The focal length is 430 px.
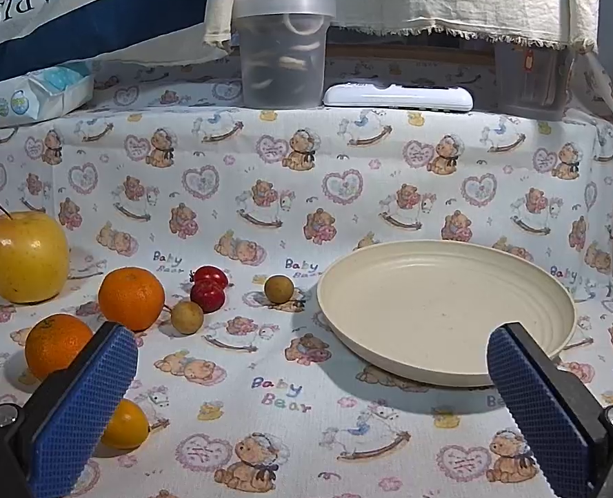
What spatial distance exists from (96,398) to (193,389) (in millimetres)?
170

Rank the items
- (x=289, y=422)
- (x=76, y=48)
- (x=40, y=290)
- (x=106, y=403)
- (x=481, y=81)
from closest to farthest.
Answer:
1. (x=106, y=403)
2. (x=289, y=422)
3. (x=40, y=290)
4. (x=76, y=48)
5. (x=481, y=81)

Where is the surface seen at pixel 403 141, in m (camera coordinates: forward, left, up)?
(0.361, -0.086, 0.095)

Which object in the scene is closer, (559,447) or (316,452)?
(559,447)

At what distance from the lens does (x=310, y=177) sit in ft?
1.241

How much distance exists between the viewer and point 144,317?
11.31 inches

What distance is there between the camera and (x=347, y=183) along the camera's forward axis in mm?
379

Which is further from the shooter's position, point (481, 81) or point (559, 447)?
point (481, 81)

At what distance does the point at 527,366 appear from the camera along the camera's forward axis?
84mm

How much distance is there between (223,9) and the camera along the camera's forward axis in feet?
1.041

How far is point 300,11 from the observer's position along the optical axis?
0.320 m

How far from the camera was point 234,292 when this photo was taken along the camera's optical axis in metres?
0.358

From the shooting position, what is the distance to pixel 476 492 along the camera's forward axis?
168 mm

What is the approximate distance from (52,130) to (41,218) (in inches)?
4.61

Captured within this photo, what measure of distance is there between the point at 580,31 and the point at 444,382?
0.287m

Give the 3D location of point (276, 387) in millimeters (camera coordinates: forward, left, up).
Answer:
(246, 18, -84)

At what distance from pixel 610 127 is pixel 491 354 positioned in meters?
0.391

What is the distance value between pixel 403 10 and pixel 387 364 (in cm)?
29.0

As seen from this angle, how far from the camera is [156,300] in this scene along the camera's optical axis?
0.294 meters

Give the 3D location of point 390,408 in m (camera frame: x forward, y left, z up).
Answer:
(0.229, -0.048, -0.093)

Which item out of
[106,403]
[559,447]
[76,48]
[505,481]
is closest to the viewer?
[559,447]

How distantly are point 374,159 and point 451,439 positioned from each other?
0.822 ft

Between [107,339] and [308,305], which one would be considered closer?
[107,339]
